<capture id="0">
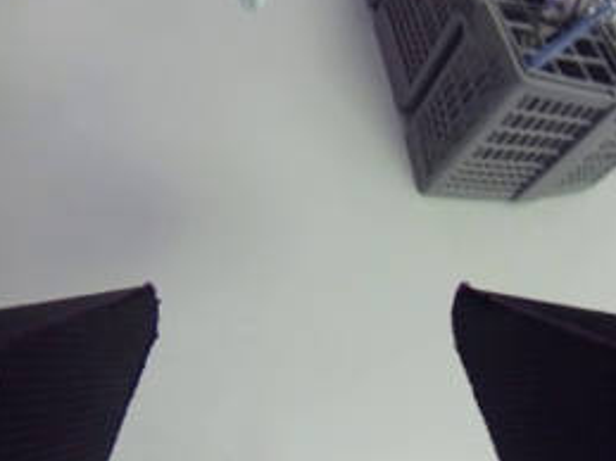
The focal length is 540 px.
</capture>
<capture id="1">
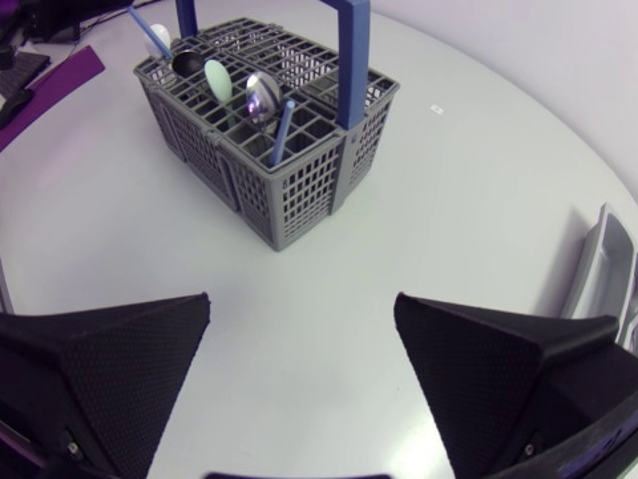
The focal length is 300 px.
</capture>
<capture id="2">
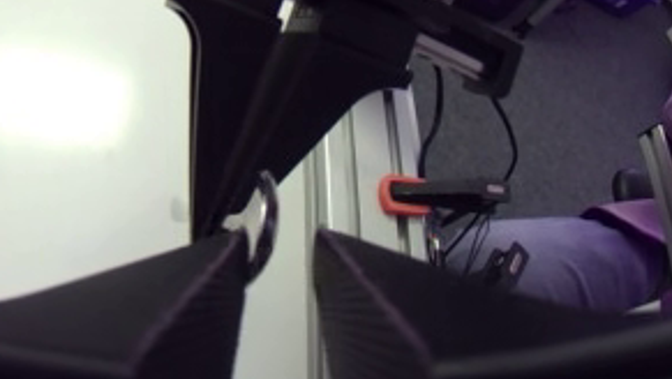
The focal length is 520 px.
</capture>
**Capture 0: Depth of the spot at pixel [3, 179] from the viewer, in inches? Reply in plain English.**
About 10.3 inches.

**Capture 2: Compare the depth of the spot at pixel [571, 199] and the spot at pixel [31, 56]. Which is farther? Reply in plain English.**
My answer is the spot at pixel [571, 199].

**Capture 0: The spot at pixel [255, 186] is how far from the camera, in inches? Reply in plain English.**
It's roughly 11.7 inches from the lens.

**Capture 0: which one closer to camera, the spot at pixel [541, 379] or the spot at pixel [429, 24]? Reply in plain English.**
Looks like the spot at pixel [541, 379].

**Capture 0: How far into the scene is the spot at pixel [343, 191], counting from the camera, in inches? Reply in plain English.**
The spot at pixel [343, 191] sits about 12.2 inches away.

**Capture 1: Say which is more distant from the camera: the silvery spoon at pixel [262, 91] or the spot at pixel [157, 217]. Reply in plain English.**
Farther: the spot at pixel [157, 217]

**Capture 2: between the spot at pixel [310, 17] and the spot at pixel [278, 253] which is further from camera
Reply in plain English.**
the spot at pixel [278, 253]

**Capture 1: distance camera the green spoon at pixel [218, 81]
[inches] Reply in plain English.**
7.4 inches from the camera.

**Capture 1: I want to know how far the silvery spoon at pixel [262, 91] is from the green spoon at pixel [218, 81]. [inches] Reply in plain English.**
approx 1.9 inches

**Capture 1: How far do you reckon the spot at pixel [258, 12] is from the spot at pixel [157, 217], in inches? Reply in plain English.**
Close to 21.5 inches.

